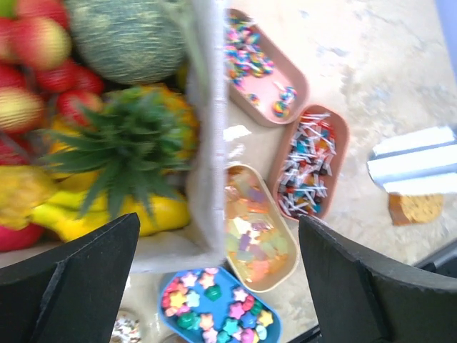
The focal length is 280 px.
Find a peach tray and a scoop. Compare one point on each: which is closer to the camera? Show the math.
Peach tray: at (286, 74), depth ≈ 45.9 cm
Scoop: at (415, 163), depth ≈ 26.7 cm
Depths: 26.7 < 45.9
Answer: scoop
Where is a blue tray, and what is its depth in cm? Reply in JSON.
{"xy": [218, 307], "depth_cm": 41.6}
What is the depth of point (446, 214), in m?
0.586
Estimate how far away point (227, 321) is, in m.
0.411
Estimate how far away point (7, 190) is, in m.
0.209
